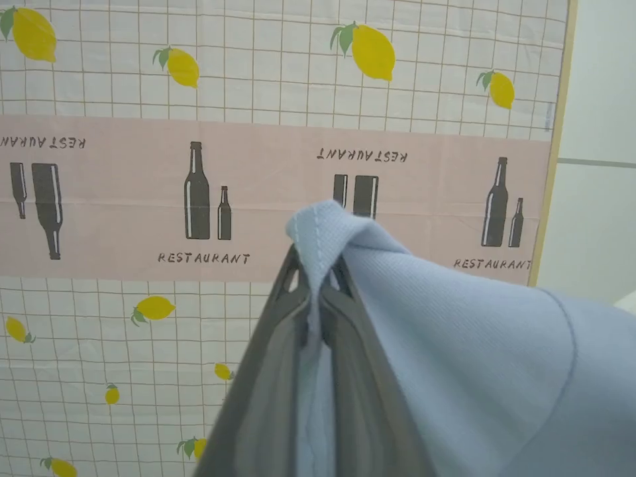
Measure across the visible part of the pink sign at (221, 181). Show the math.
True span: about 27.5 cm
Edge pixels: (218, 280), (223, 123)
Apparent span = sqrt((223 - 218)^2 + (280 - 123)^2) = 157 px
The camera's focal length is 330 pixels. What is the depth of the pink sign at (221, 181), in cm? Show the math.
Distance from the camera = focal length * true span / apparent span = 330 * 27.5 / 157 = 57.8 cm
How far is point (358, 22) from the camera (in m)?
0.52
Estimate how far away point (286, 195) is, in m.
0.57
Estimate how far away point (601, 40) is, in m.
0.71
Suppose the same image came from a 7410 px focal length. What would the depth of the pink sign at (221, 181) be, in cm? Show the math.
Distance from the camera = focal length * true span / apparent span = 7410 * 27.5 / 157 = 1297.9 cm
